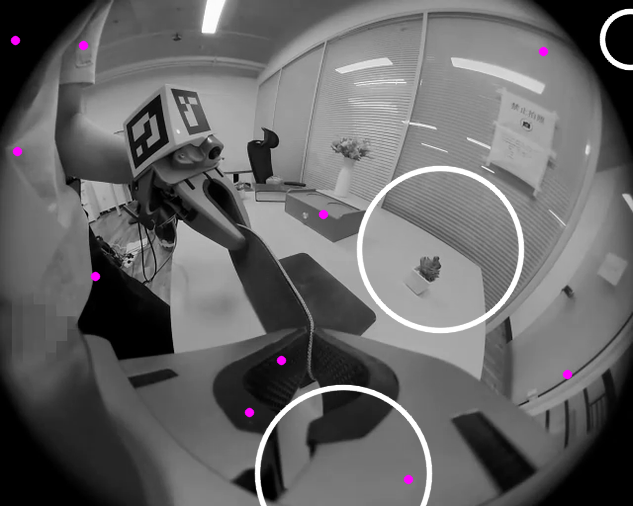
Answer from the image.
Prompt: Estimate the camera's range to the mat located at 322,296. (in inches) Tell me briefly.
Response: Estimated at 9.9 inches.

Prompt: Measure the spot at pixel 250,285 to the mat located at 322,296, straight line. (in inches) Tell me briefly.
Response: About 5.1 inches apart.

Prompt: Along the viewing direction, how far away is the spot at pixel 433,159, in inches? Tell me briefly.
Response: About 26.3 inches from the camera.

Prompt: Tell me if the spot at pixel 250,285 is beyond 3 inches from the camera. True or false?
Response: true

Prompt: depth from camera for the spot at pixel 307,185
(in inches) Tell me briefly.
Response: Looks like 65.3 inches.

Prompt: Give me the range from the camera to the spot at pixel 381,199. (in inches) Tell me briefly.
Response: 39.8 inches from the camera.

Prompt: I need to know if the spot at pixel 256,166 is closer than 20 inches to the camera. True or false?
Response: false

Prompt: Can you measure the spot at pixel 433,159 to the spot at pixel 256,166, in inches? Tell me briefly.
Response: Just about 50.8 inches.

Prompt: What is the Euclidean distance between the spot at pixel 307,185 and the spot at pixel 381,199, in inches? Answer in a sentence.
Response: My estimate is 37.8 inches.

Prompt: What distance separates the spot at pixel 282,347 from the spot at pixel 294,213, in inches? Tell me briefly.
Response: About 18.2 inches apart.

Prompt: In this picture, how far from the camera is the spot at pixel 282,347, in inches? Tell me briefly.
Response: About 3.0 inches from the camera.

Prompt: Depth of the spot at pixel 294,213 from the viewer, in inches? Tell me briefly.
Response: Looks like 19.5 inches.

